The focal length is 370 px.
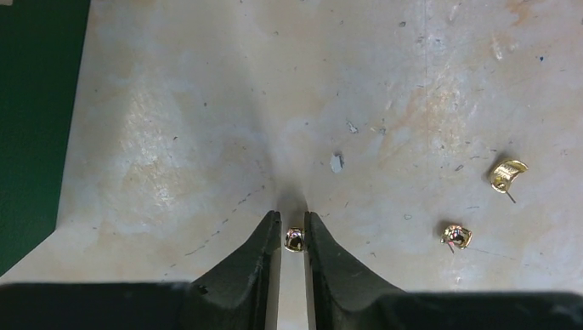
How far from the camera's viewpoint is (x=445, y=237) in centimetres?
15.5

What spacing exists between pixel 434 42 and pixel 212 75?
0.266ft

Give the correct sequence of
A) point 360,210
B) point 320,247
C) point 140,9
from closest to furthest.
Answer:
1. point 320,247
2. point 140,9
3. point 360,210

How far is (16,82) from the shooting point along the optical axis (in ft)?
0.340

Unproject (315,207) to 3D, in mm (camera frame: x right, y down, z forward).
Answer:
(10, 18, 153)

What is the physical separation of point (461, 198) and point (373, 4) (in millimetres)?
85

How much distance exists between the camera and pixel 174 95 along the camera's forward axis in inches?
5.44

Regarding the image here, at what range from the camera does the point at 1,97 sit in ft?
0.326

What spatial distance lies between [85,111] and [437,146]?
13.7 cm

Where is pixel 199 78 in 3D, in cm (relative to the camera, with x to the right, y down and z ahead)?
(-3.4, -3.2, 13.6)

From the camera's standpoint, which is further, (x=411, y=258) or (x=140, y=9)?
(x=411, y=258)

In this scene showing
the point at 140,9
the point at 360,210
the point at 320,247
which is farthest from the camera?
the point at 360,210

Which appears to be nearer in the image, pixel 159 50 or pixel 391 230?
pixel 159 50

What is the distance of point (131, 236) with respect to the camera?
0.520 feet

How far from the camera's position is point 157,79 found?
0.136 metres

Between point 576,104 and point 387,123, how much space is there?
71 mm

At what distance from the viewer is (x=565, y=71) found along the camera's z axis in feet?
0.440

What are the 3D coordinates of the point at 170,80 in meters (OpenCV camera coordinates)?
(-0.045, -0.031, 0.136)

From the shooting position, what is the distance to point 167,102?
0.456 feet

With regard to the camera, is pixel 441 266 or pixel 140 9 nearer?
pixel 140 9

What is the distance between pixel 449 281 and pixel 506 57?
0.098 m

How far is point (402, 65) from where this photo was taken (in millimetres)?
134
